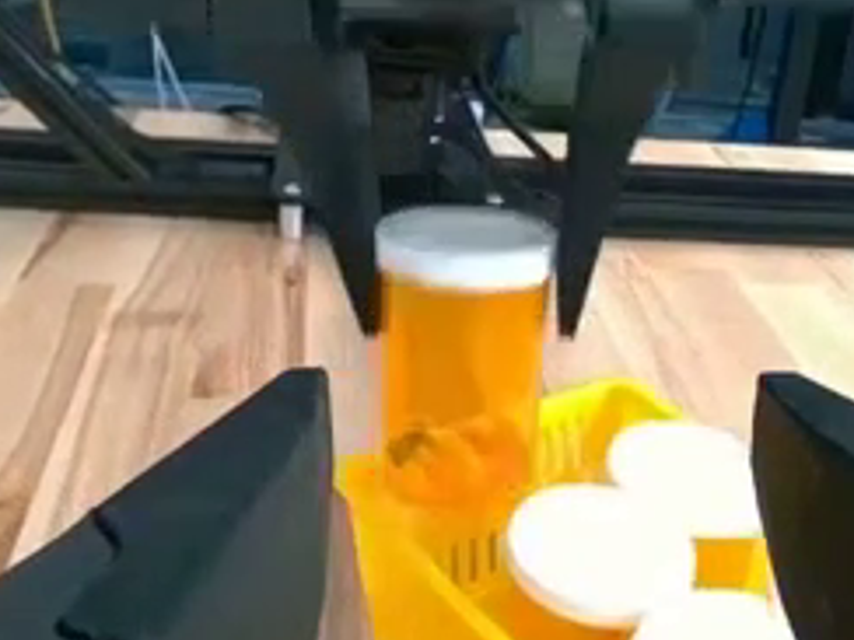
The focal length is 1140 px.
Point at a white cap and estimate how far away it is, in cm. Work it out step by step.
Position in the image: (596, 554)
Edges: (508, 523), (685, 590)
Size in the image = √((685 - 508)² + (590 - 523)²) = 189 px
Real size ≈ 4.4 cm
Distance from the camera = focal length · real size / size in the image = 1140 · 4.4 / 189 = 26.5 cm
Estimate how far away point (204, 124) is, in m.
0.722
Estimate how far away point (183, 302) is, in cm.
51.1
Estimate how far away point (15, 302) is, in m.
0.496
